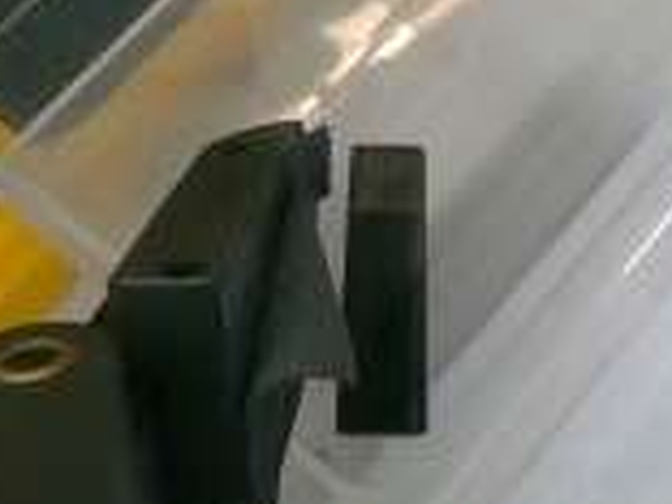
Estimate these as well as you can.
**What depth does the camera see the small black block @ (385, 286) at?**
The small black block @ (385, 286) sits about 18.2 cm away.

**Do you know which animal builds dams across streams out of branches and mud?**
Beavers build dams out of branches and mud.

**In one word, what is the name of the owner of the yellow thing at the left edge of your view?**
Unknown

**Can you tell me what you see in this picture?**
I see my dark gripper next to a small black rectangular block, with clear plastic that looks like a container around it and something yellow at the left edge.

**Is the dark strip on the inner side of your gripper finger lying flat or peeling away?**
It is peeling away from the finger.

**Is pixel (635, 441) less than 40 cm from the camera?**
Yep.

